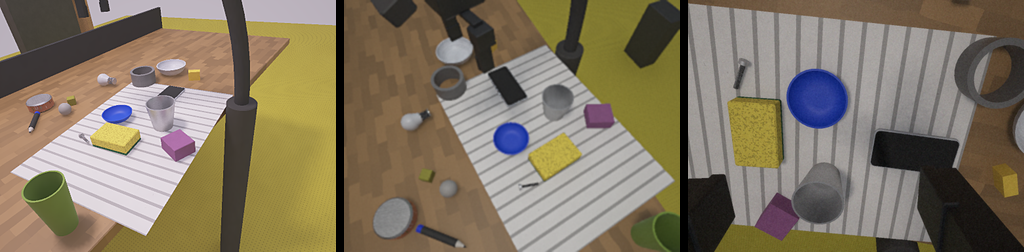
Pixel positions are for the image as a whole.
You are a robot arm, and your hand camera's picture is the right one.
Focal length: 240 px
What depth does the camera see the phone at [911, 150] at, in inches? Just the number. 16.0
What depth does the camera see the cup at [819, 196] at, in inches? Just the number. 16.7
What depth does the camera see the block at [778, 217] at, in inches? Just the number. 16.9
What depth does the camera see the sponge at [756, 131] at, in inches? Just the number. 14.6
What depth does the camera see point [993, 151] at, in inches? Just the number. 16.3
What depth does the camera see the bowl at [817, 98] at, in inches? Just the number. 15.0
